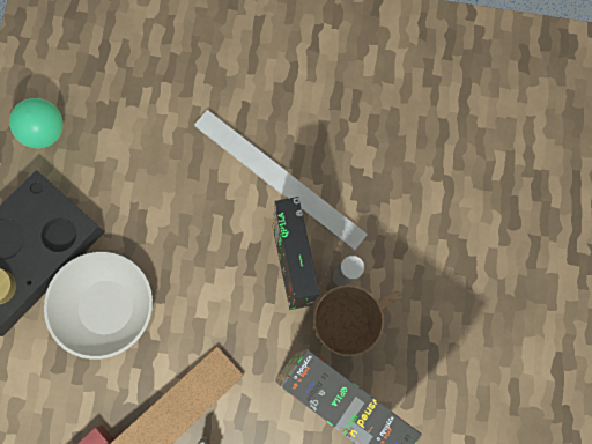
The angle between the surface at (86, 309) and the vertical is 89 deg.
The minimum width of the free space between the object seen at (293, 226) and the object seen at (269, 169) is 0.020 m.
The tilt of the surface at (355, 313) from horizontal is 1 deg.
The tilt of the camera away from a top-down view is 13 deg.
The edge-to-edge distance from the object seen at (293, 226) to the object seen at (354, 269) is 0.032 m.
